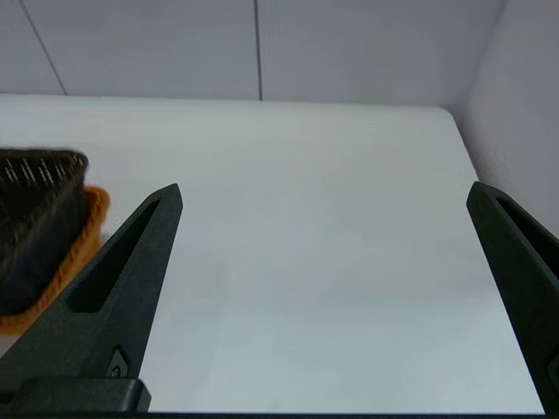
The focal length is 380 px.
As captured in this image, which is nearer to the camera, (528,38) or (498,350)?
(498,350)

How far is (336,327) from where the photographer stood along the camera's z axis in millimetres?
468

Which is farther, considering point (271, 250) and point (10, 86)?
point (10, 86)

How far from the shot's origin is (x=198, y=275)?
499 mm

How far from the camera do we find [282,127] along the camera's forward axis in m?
0.731

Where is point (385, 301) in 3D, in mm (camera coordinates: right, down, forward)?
(140, 121, 499)

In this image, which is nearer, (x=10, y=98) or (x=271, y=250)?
(x=271, y=250)

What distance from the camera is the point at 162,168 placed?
2.072 ft

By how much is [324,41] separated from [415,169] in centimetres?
28.4

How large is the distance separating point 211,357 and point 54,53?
0.659 metres

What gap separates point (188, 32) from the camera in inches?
26.59

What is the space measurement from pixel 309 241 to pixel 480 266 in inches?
9.91

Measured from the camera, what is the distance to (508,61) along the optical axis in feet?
2.083

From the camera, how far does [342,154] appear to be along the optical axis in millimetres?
693

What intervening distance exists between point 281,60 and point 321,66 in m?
0.076

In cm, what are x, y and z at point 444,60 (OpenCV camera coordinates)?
(30.6, -27.7, 70.5)

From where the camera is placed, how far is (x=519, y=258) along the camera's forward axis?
0.101 meters
